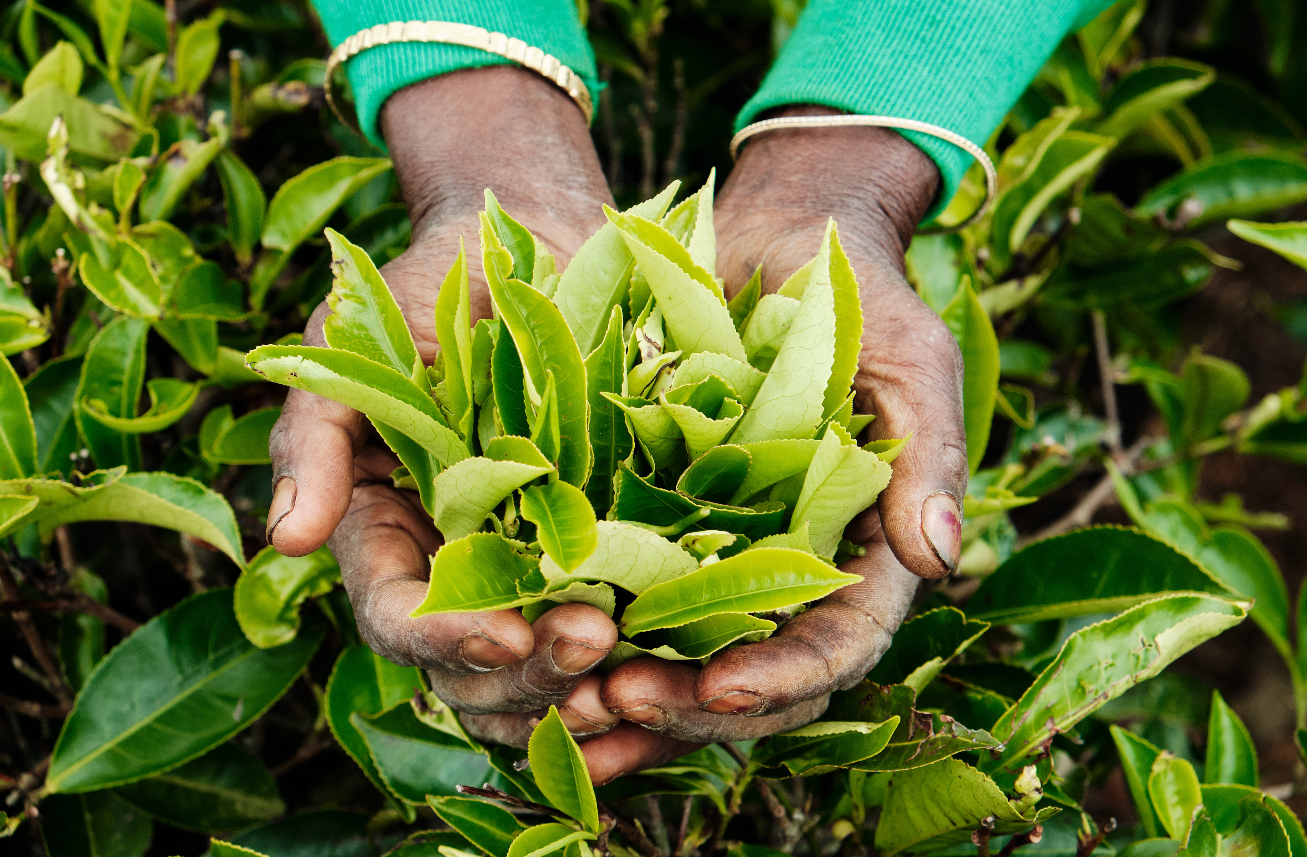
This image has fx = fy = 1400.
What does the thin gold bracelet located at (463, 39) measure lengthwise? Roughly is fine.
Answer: 74 mm.
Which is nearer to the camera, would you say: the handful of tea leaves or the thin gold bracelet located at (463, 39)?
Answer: The handful of tea leaves.
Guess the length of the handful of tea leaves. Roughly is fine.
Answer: 137 mm.
